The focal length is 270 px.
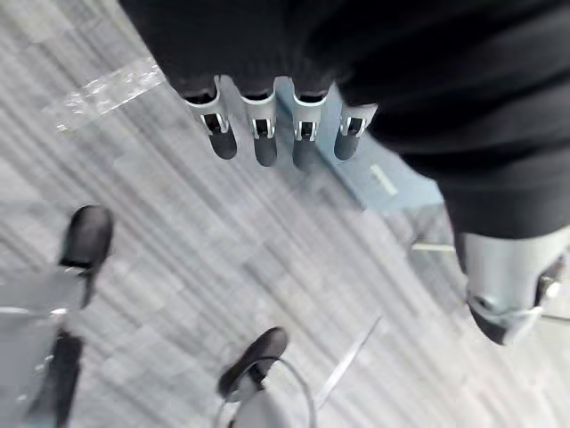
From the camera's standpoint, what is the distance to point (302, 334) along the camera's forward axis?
0.67 meters

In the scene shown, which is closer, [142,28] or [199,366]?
[142,28]

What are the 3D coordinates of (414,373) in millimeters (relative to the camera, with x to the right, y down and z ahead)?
(381, 469, 839)

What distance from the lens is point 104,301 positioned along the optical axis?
0.51 m

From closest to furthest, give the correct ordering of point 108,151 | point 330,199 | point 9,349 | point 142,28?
1. point 142,28
2. point 9,349
3. point 108,151
4. point 330,199

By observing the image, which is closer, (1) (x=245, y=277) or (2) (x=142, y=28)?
(2) (x=142, y=28)

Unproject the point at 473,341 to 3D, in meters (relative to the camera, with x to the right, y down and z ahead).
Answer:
(0.678, 0.443, 1.005)

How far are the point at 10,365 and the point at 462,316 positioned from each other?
117.0 cm

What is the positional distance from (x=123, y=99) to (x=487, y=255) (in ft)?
2.11

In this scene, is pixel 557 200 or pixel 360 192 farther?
pixel 360 192

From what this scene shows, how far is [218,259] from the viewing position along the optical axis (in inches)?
23.42

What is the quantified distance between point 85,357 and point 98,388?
2.55 inches

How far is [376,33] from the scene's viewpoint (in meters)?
0.04

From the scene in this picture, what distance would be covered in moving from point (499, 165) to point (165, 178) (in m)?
0.58

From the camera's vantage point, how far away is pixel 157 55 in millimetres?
61

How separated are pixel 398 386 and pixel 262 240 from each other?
2.015 feet

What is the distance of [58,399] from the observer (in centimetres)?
23.5

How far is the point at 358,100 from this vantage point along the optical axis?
0.06 metres

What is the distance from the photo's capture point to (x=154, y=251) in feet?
1.79

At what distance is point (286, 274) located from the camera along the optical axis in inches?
25.97

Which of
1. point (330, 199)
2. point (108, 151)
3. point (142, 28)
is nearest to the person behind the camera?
point (142, 28)

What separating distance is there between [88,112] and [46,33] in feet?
0.53

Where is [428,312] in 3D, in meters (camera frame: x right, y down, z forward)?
(0.452, 0.298, 0.891)
